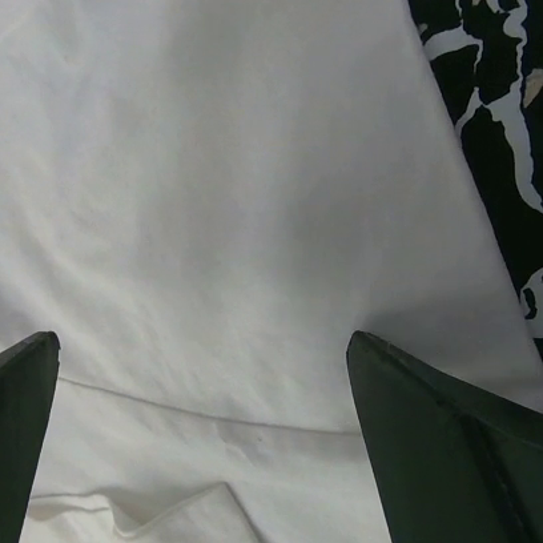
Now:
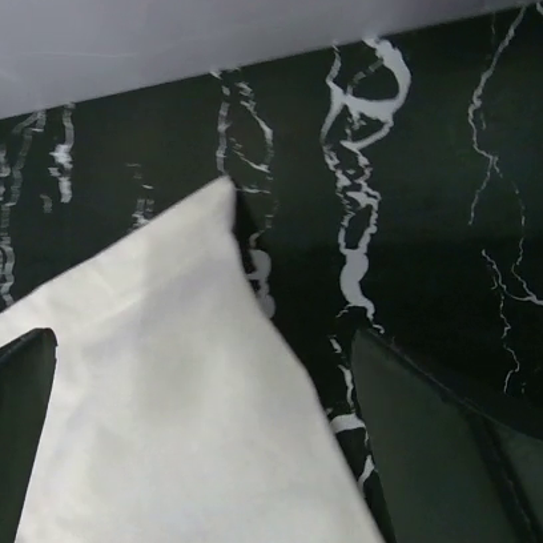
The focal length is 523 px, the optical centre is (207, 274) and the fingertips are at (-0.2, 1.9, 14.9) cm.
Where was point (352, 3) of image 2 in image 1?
out of view
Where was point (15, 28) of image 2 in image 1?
out of view
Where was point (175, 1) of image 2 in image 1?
out of view
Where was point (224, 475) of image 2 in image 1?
[272, 143]
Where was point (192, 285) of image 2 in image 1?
out of view
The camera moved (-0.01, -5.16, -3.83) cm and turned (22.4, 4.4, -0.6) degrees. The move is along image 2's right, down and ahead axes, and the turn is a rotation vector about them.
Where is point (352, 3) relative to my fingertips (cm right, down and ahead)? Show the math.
Same point in image 1: out of view, so can't triangulate
Depth ≈ 15.3 cm
Right of the camera = (x − centre x) × depth ÷ focal length = (352 − 207) × 15.3 ÷ 523 = 4.2 cm
Down from the camera = (y − centre y) × depth ÷ focal length = (3 − 274) × 15.3 ÷ 523 = -7.9 cm
From the fingertips = (right, down, depth) − fingertips = (4.2, -7.9, 15.3) − (-0.2, 1.9, 14.9) = (4.4, -9.8, 0.4) cm
Between the fingers? no
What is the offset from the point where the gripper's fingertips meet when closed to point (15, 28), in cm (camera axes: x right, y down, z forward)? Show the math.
Same point in image 1: out of view, so can't triangulate
Depth ≈ 17.4 cm
Right of the camera ≈ -6.5 cm
Down from the camera ≈ -8.3 cm
From the fingertips = (right, down, depth) − fingertips = (-6.5, -8.3, 17.4) − (-0.2, 1.9, 14.9) = (-6.3, -10.2, 2.5) cm
Between the fingers? no
